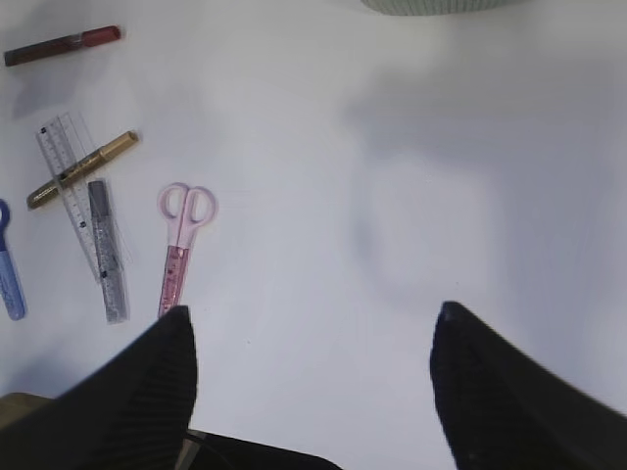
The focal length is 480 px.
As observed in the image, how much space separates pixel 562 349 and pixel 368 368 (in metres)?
0.140

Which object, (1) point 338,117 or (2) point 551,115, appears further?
(1) point 338,117

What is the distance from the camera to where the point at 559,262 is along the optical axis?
0.342m

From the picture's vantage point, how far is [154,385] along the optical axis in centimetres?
9.1

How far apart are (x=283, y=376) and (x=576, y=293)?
0.758ft

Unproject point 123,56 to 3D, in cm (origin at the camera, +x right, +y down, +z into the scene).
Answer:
(-17.8, -14.9, 45.1)

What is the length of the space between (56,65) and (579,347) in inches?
20.30

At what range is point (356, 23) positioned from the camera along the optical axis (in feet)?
1.275

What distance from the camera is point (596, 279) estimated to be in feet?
1.101

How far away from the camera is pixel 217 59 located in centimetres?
42.3

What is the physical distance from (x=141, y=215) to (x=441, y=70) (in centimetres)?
28.7

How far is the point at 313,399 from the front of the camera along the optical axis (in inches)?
15.40

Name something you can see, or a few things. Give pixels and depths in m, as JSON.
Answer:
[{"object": "pink scissors", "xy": [177, 250], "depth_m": 0.425}, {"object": "ruler", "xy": [63, 158], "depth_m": 0.462}]

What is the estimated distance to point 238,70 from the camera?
1.369 ft

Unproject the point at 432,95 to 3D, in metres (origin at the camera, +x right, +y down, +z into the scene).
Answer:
(0.090, -0.093, 0.370)

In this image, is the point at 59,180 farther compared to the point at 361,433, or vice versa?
the point at 59,180

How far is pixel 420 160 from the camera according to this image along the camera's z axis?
1.218 feet

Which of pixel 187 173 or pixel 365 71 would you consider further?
pixel 187 173
